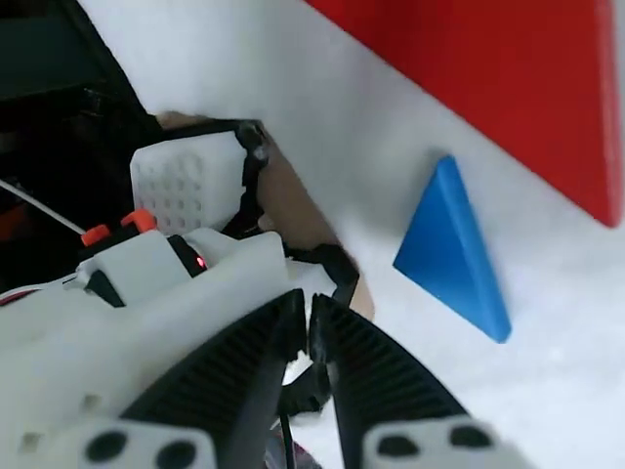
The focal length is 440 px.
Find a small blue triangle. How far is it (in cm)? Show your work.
Location: (451, 248)
Endpoints: (403, 274), (486, 245)
Span in pixels = √((486 − 403)² + (274 − 245)²) = 88 px
True span ≈ 2.4 cm
Depth = focal length × true span / span in pixels = 440 × 2.4 / 88 = 12.0 cm
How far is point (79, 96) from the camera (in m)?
0.194
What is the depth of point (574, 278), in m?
0.098
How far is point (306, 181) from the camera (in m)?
0.145
